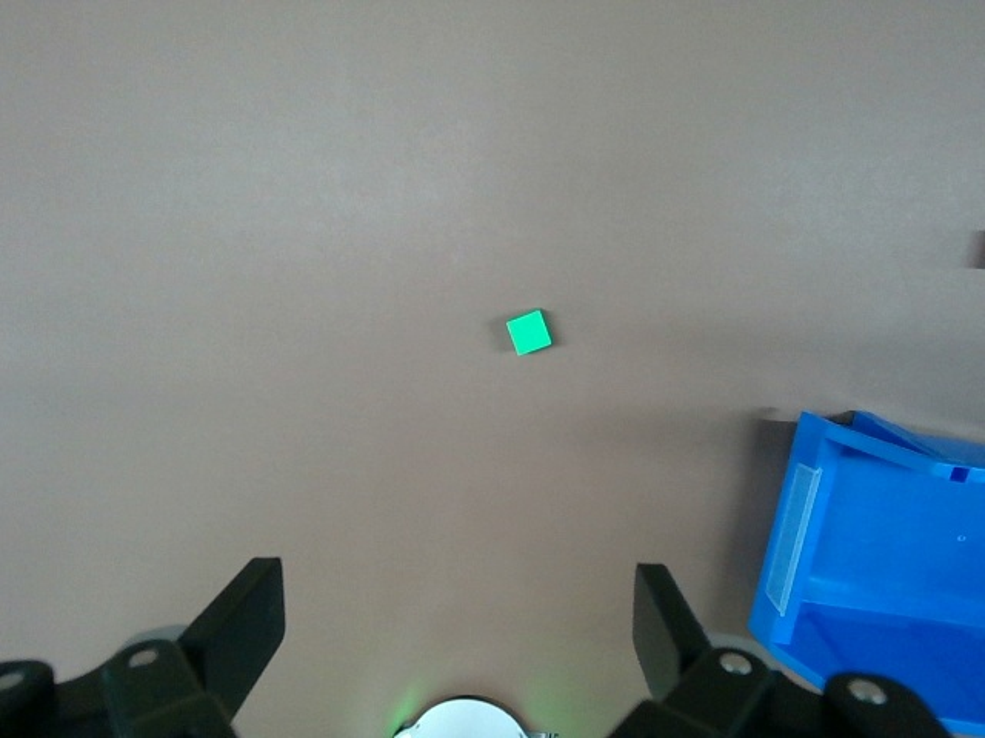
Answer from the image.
Q: Moving sideways at a steady speed, the blue bin located at (873, 569) would exit the picture quickest by heading which way, right or left?
A: Right
Q: Gust hitting the blue bin located at (873, 569) on its outward-facing side: would it move left or right in the photo?
A: Left
